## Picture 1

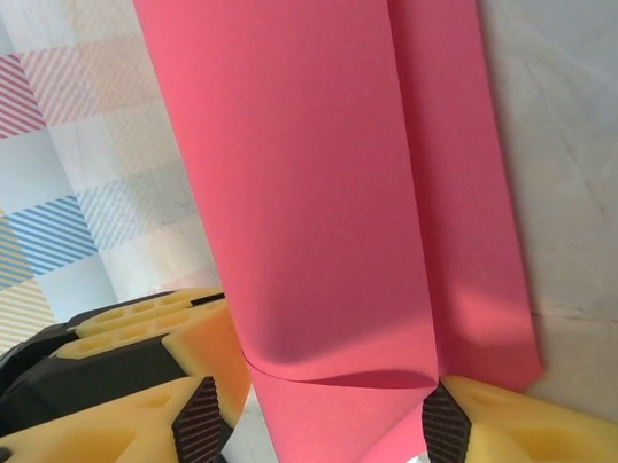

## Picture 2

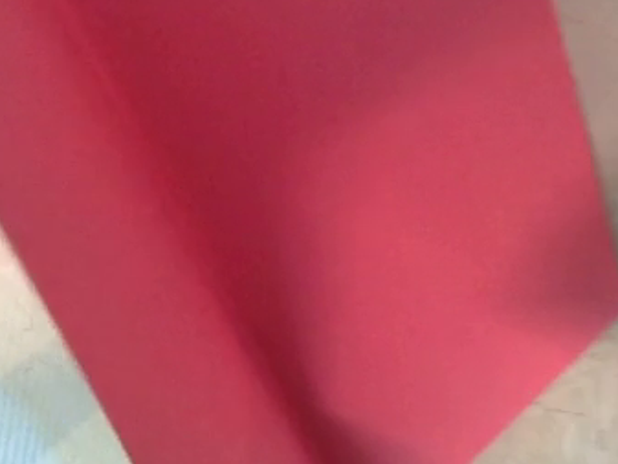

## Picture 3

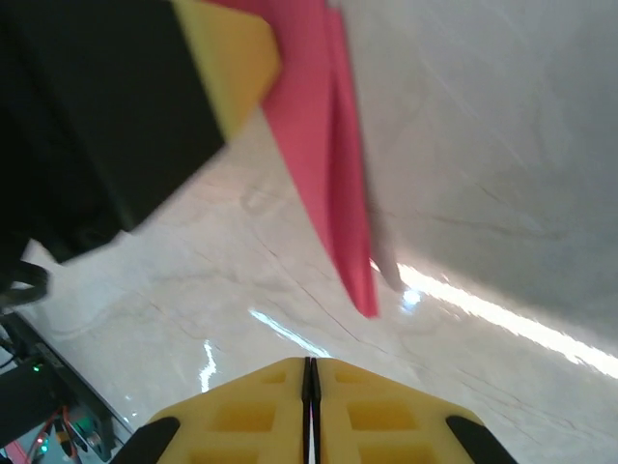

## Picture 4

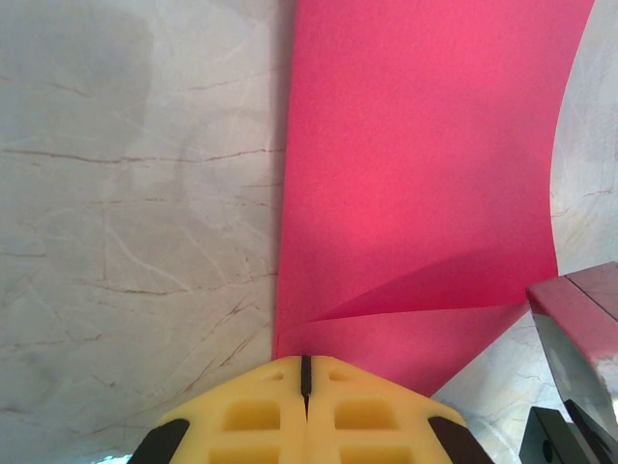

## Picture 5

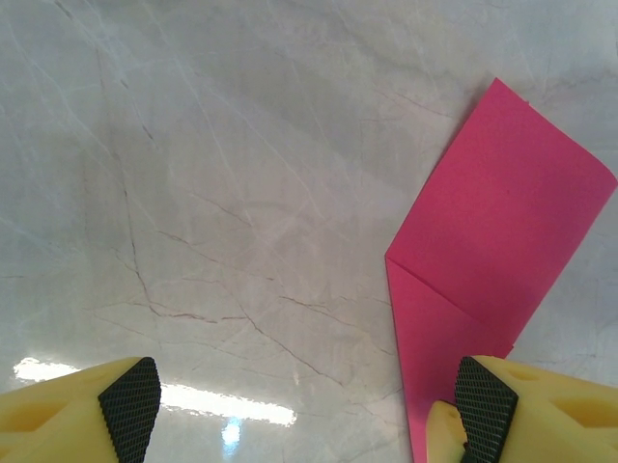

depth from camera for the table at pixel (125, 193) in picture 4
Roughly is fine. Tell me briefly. Depth: 6 cm.
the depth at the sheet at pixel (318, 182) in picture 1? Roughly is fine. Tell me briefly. The camera is 8 cm from the sheet at pixel (318, 182) in picture 1.
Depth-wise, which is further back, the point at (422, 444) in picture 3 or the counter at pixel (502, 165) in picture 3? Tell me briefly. The counter at pixel (502, 165) in picture 3, I'd say.
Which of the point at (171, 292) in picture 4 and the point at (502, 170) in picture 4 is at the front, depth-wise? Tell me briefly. Closer: the point at (171, 292) in picture 4
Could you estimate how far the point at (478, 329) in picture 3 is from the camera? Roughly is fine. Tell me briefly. It's 11 cm away.
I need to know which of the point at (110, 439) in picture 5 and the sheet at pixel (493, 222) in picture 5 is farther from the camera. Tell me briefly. I'd go with the sheet at pixel (493, 222) in picture 5.
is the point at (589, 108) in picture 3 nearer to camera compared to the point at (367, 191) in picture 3 Yes.
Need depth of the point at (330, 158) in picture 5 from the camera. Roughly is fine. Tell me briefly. Its depth is about 15 cm.
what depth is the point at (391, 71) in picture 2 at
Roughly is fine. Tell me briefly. About 10 cm from the camera.
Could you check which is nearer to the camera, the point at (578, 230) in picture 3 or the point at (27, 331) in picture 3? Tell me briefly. The point at (578, 230) in picture 3 is nearer the lens.
